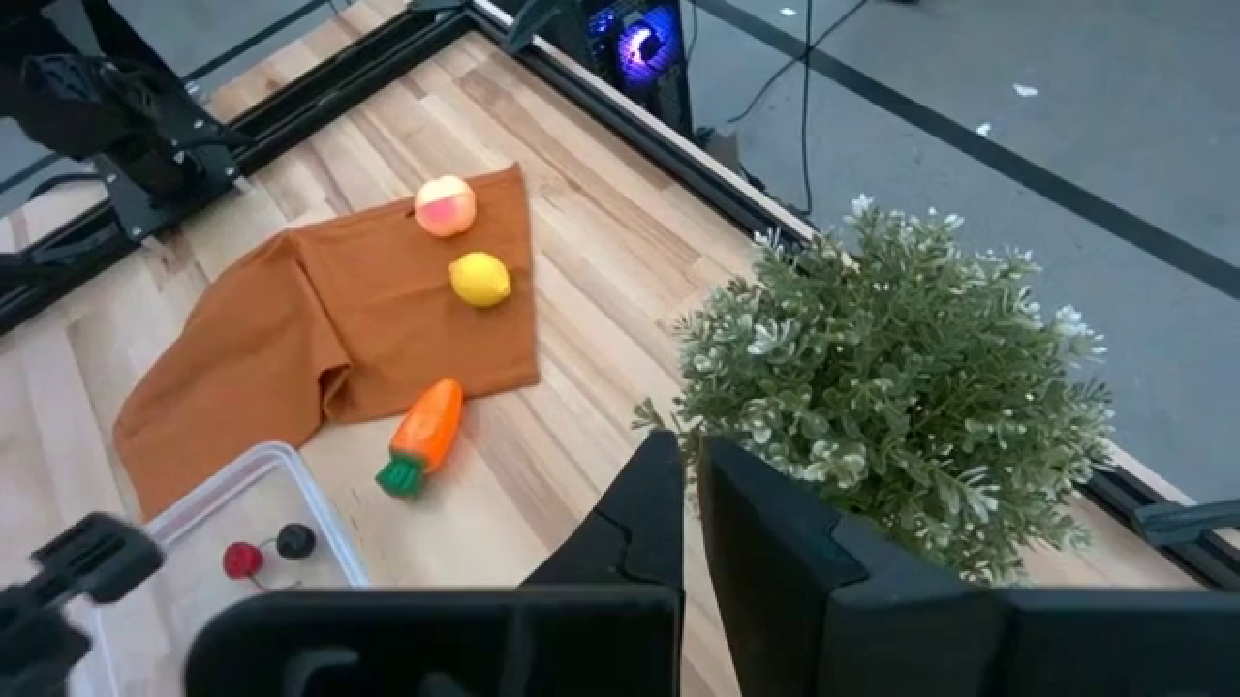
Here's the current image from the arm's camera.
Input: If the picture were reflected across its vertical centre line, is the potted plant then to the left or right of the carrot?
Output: left
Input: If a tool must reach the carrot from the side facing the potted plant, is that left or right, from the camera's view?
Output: right
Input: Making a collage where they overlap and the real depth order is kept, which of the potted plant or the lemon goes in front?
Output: the potted plant
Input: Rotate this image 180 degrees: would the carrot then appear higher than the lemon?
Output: yes
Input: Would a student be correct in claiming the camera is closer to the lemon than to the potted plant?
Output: no
